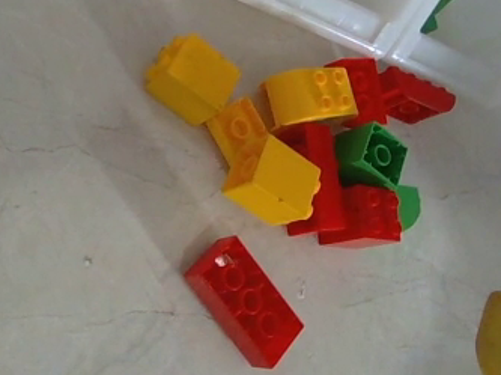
Should a person facing the camera turn left to look at the green brick at (370, 155)?
yes
If the picture loses rows of pixels from its top, does the yellow brick at (193, 80) outlast the green brick at (370, 155)?
no
In which direction, rightward or leftward from the camera, would a sideways sweep of the green brick at (370, 155) bring it into contact with the yellow brick at (193, 80)?
leftward
Rotate this image 180 degrees: would the green brick at (370, 155) then appear higher than the yellow brick at (193, 80)?
yes
